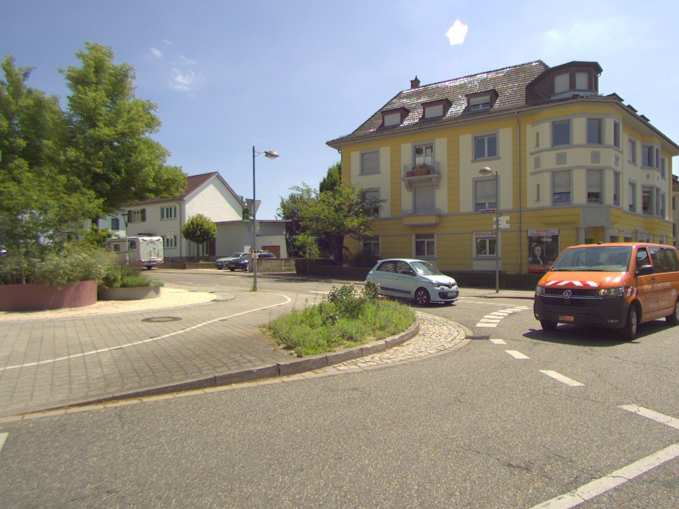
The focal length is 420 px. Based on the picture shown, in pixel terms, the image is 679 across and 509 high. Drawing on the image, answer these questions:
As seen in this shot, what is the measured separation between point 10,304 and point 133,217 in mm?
43620

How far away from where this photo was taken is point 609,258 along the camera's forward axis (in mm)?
11053

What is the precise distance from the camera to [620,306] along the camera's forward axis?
781 cm

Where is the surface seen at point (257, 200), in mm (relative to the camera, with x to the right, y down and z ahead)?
(-3394, -2176, 17750)

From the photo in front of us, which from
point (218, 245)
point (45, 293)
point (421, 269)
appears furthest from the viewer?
point (218, 245)

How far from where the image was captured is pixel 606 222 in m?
24.8

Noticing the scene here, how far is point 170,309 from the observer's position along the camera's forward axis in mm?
10412

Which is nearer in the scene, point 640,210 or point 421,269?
point 421,269

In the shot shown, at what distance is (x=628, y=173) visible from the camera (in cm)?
2920

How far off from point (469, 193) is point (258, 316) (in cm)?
2310

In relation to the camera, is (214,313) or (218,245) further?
(218,245)

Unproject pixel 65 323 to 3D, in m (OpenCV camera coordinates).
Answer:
(-5.11, 1.24, 8.28)

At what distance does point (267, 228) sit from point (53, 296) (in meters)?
34.8

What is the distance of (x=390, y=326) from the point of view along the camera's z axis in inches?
315

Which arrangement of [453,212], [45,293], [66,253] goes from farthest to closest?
[453,212] > [66,253] > [45,293]

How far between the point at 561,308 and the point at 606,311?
32.8 inches

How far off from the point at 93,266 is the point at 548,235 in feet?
101

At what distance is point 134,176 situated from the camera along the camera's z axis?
23720 mm

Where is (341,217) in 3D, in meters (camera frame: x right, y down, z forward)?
(0.17, -2.33, 27.82)

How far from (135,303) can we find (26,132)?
84.8 feet

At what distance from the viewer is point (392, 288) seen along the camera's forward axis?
1509cm

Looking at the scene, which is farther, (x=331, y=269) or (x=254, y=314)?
(x=331, y=269)

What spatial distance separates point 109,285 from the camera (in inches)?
499
